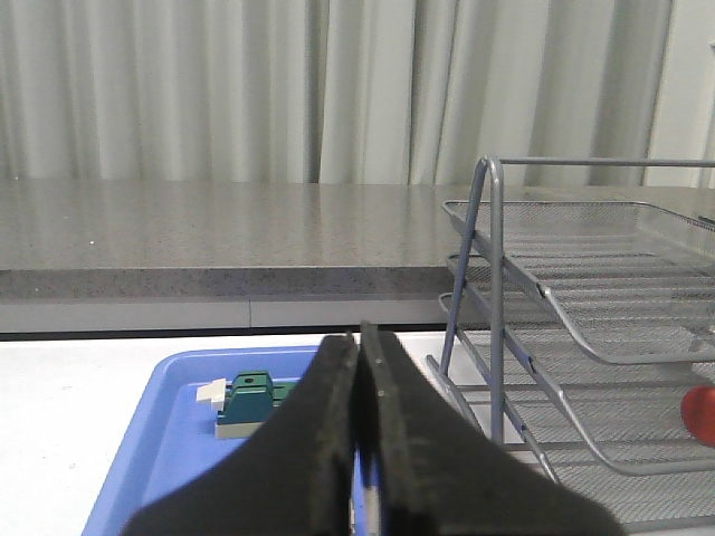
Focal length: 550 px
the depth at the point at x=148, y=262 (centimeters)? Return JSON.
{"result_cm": 70.1}
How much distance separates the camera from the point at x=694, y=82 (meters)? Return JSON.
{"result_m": 1.313}
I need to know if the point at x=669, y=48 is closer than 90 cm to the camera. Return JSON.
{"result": false}
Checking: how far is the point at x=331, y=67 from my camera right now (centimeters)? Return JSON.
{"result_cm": 122.9}
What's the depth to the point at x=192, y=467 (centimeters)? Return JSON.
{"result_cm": 47.4}
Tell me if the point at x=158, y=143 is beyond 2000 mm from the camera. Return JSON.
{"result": false}
